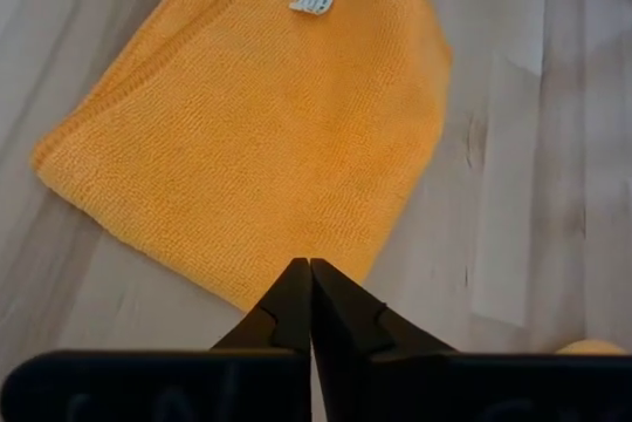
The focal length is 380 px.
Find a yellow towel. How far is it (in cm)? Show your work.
Position in the image: (239, 151)
Opposite edges: (133, 39), (408, 197)
Size in the image = sqrt((408 - 133)^2 + (197 - 39)^2) = 317 px
Actual size: about 16.5 cm
Depth = focal length * actual size / size in the image = 380 * 16.5 / 317 = 19.8 cm
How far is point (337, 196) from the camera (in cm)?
19.9
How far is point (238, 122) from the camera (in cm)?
19.1
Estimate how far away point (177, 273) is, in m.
0.170
